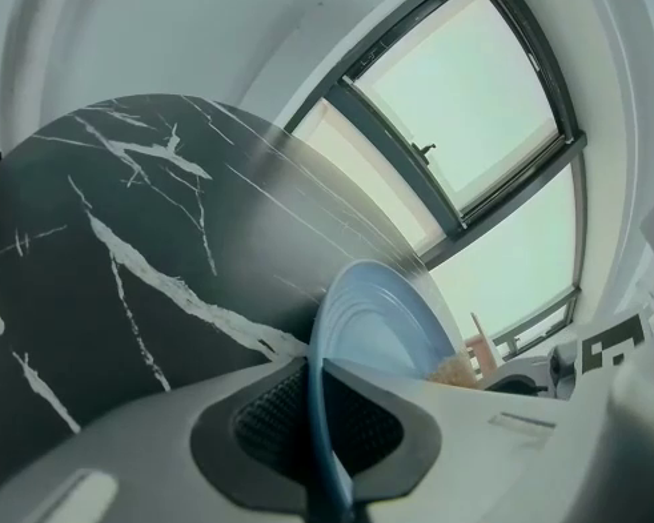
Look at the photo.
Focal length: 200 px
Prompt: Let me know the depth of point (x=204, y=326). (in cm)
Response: 8.5

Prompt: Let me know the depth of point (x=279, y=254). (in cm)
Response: 15.7

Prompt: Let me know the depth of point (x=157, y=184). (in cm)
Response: 10.6

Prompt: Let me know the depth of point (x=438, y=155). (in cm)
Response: 77.1

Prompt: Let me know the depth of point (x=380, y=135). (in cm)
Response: 67.2

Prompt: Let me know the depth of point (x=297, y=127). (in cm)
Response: 62.6

